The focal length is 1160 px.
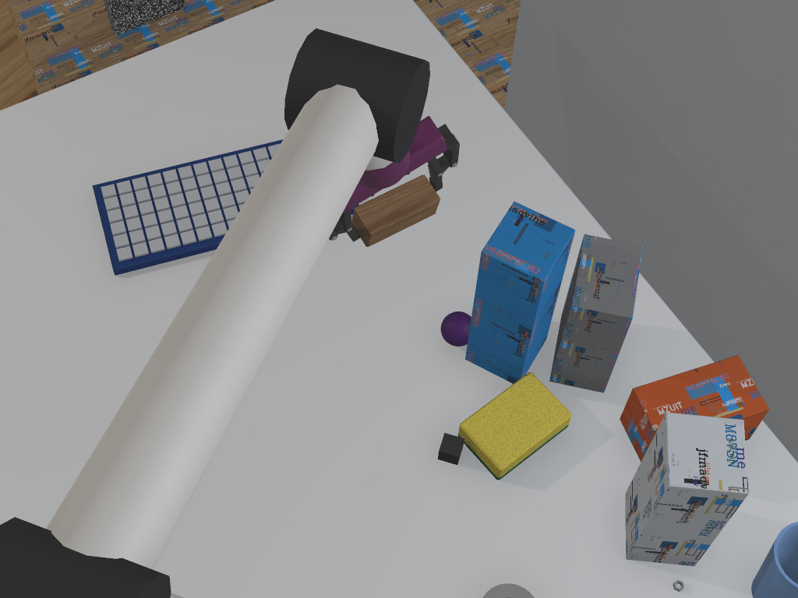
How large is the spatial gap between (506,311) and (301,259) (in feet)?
1.734

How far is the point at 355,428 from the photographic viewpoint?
4.145 ft

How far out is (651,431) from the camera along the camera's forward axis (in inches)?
47.02

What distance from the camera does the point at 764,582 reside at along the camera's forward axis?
1126mm

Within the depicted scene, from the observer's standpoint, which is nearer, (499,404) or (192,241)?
(499,404)

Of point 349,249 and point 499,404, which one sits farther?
point 349,249

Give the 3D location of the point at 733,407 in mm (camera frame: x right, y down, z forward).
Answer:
(347, 113, 1202)

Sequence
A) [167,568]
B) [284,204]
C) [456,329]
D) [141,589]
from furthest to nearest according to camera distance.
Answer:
[456,329] → [167,568] → [284,204] → [141,589]

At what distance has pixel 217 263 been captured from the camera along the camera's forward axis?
666mm

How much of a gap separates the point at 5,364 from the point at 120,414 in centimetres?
75.0

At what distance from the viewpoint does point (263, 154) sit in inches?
56.53

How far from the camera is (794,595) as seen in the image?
1.088 metres

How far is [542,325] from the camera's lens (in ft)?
4.054

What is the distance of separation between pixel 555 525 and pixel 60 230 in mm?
677

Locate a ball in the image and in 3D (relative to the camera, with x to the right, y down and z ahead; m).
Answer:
(456, 328), at (0.064, 0.033, 1.289)

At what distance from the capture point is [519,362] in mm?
1251

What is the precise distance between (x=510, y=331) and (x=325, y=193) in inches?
21.04

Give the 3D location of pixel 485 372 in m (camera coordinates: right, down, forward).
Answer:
(0.097, 0.083, 1.303)
